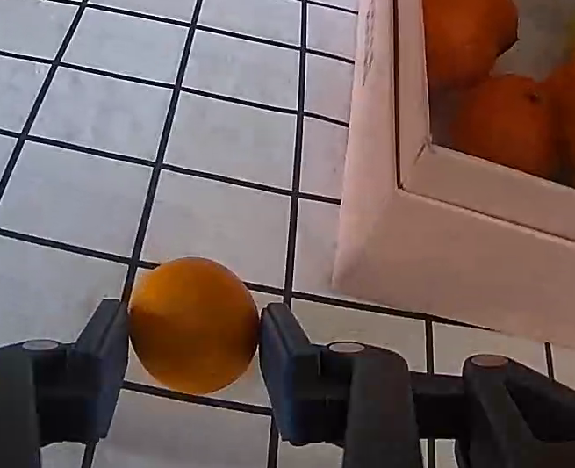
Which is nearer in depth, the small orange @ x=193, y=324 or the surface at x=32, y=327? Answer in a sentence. In this photo, of the small orange @ x=193, y=324 and the surface at x=32, y=327, the one closer to the camera is the small orange @ x=193, y=324.
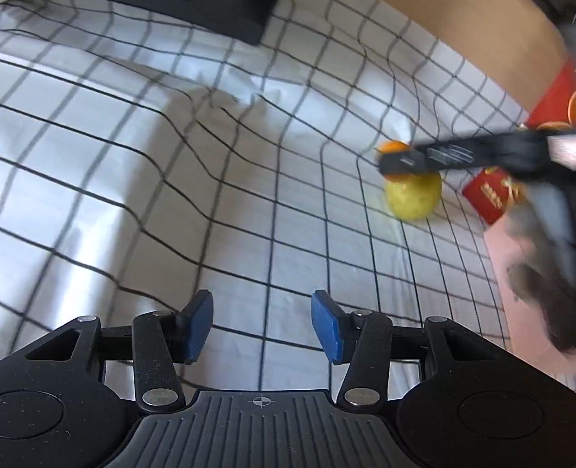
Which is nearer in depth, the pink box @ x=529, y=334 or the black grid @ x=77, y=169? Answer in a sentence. In this photo, of the pink box @ x=529, y=334 and the black grid @ x=77, y=169, the one closer to the camera is the black grid.
